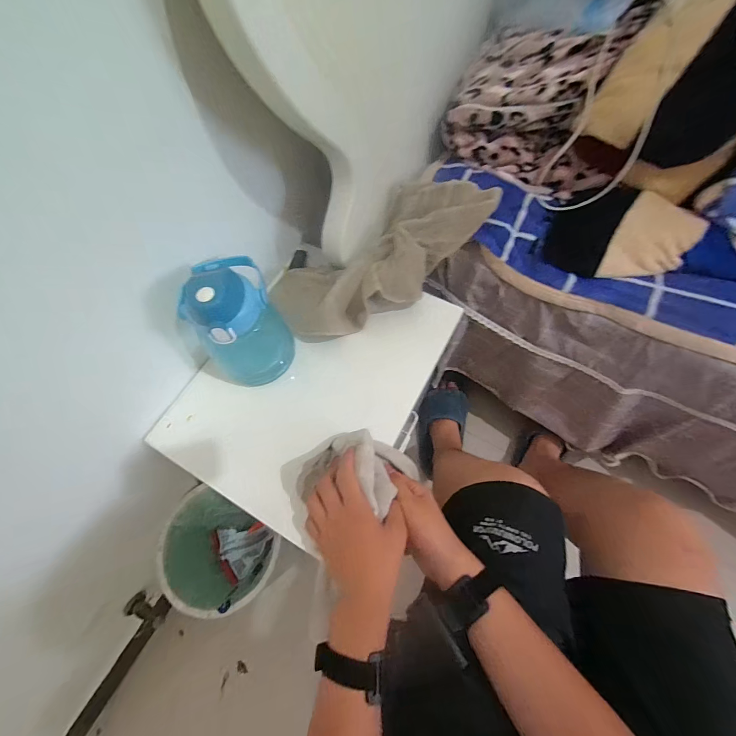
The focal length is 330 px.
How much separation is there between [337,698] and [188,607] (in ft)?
1.505

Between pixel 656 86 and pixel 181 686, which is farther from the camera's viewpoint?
pixel 181 686

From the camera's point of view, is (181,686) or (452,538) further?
(181,686)

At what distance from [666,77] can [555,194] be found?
0.195 meters

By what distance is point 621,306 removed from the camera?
0.561 m

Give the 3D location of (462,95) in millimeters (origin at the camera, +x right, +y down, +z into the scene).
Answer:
(170, -487, 591)

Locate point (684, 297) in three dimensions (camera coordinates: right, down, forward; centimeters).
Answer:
(51.6, -11.5, 53.9)

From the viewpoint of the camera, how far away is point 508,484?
0.437 meters

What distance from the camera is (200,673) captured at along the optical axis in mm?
744

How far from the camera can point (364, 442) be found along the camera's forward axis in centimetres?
42.1

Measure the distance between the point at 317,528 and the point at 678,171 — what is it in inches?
30.08

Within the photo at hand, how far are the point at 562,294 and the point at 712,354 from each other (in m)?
0.243

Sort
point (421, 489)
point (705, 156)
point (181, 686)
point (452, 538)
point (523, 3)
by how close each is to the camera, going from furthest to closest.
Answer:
point (181, 686) → point (523, 3) → point (705, 156) → point (421, 489) → point (452, 538)

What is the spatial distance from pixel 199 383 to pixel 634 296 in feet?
2.419

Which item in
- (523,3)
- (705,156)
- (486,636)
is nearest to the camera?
(486,636)

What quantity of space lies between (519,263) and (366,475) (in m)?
0.448

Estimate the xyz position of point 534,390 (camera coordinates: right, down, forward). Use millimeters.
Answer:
(380, 51, 754)

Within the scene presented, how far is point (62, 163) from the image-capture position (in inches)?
17.71

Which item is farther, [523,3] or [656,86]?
[523,3]

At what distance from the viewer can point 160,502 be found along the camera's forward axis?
75.4cm

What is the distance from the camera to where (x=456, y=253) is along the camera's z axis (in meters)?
0.607

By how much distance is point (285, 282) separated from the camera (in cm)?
57.1

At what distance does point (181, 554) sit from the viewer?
62.5 cm
